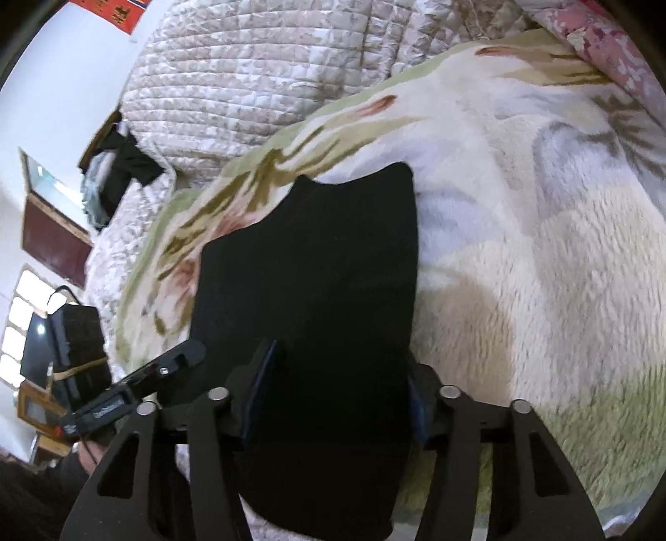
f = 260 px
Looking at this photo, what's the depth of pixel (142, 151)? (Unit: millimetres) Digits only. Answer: 507
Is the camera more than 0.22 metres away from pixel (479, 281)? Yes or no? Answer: No
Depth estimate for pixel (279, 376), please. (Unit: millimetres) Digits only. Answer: 132
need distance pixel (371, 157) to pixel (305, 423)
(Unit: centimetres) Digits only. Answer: 20.2
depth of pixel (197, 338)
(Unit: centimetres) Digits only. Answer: 18.0
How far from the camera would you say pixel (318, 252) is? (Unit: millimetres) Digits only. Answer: 159
